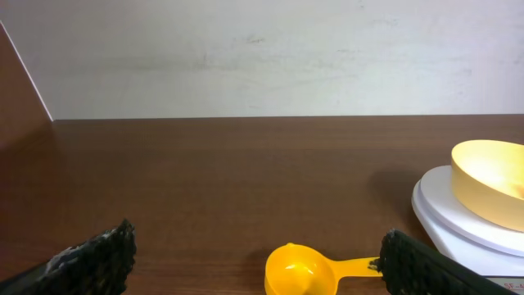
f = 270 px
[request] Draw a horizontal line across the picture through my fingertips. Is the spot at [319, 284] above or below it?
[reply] below
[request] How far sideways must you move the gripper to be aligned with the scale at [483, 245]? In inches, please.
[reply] right 8.7 in
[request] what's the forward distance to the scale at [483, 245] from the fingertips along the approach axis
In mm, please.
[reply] approximately 123 mm
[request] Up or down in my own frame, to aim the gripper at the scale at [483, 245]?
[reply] down
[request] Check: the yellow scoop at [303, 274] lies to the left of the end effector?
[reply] no
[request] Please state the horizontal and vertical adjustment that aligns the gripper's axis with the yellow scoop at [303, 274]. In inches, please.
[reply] right 1.6 in / down 6.0 in
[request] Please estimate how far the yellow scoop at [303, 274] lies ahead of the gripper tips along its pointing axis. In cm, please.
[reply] approximately 10.7 cm
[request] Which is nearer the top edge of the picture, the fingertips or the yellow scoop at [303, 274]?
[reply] the fingertips
